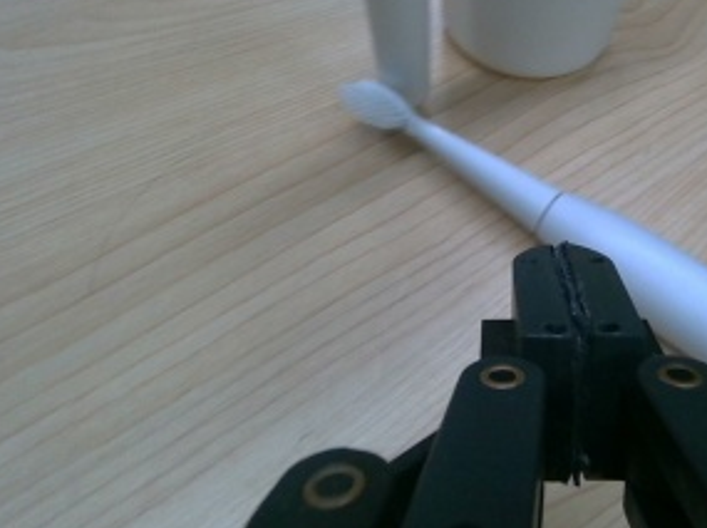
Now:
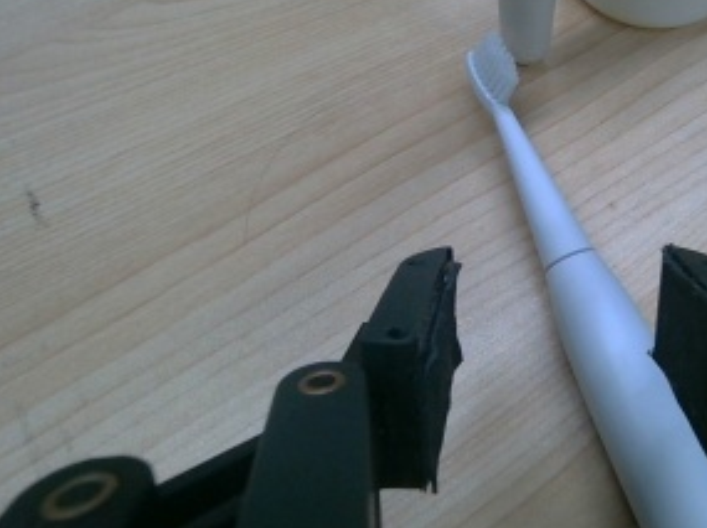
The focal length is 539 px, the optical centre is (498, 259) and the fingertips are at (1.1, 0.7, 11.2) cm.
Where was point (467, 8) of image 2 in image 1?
[349, 59]
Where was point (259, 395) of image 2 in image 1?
[90, 467]
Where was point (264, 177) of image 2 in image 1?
[119, 224]
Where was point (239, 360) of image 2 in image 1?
[69, 428]
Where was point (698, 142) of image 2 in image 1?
[578, 179]
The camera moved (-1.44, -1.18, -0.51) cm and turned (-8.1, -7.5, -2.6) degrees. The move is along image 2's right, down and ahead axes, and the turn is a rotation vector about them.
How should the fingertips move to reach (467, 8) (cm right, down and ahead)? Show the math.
In image 1: (349, 59)
Lens distortion: small
With the camera's turn undone = (349, 59) rotated by (8.1, 7.5, 2.6) degrees = (427, -32)
Parallax in x = 427 - 467 = -40 px
Pixels from centre = 427 - 498 = -71 px
Depth = (focal length * move right - pixels from centre * move ahead) / parallax = (539 * (-1.44) - (-71) * (-0.51)) / (-40) = (-776.16 - 36.21) / (-40) = -812.37 / (-40) = 20.3 cm
Right of the camera = (x - centre x) * depth / focal length = (467 - 498) * 20.3 / 539 = -1.2 cm
Down from the camera = (y - centre y) * depth / focal length = (8 - 259) * 20.3 / 539 = -9.5 cm
Offset = (right, down, depth) - fingertips = (-1.2, -9.5, 20.3) - (1.1, 0.7, 11.2) = (-2.3, -10.2, 9.1) cm
Would closing now pinch that exact spot? no
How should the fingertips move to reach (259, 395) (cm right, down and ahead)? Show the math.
In image 1: (90, 467)
Lens distortion: small
With the camera's turn undone = (90, 467) rotated by (8.1, 7.5, 2.6) degrees = (198, 356)
Parallax in x = 198 - 259 = -61 px
Pixels from centre = 198 - 498 = -300 px
Depth = (focal length * move right - pixels from centre * move ahead) / parallax = (539 * (-1.44) - (-300) * (-0.51)) / (-61) = (-776.16 - 153) / (-61) = -929.16 / (-61) = 15.2 cm
Right of the camera = (x - centre x) * depth / focal length = (259 - 498) * 15.2 / 539 = -6.7 cm
Down from the camera = (y - centre y) * depth / focal length = (395 - 259) * 15.2 / 539 = 3.8 cm
Offset = (right, down, depth) - fingertips = (-6.7, 3.8, 15.2) - (1.1, 0.7, 11.2) = (-7.8, 3.1, 4.0) cm
Would closing now pinch that exact spot? no
